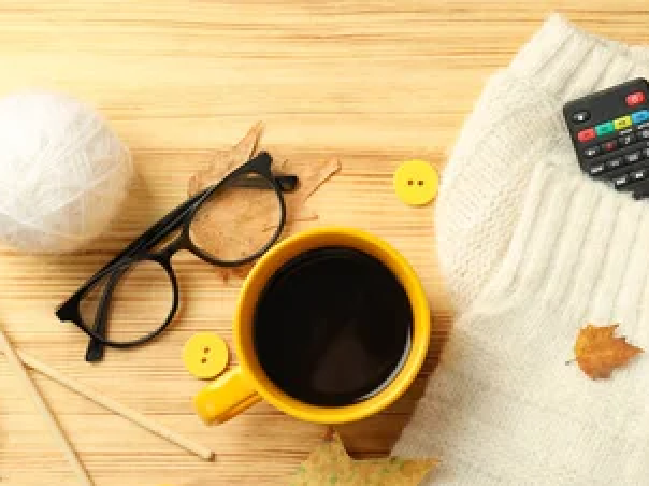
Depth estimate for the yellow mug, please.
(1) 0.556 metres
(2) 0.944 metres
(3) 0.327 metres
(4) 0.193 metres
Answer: (2) 0.944 metres
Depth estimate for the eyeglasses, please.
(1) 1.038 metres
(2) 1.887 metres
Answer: (1) 1.038 metres
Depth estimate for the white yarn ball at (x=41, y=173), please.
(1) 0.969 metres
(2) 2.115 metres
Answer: (1) 0.969 metres
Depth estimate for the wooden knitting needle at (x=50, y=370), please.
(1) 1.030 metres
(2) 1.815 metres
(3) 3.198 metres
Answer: (1) 1.030 metres
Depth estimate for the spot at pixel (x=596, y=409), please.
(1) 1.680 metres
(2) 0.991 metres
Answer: (2) 0.991 metres
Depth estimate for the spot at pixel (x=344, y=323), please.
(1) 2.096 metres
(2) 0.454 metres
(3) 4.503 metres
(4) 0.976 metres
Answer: (4) 0.976 metres
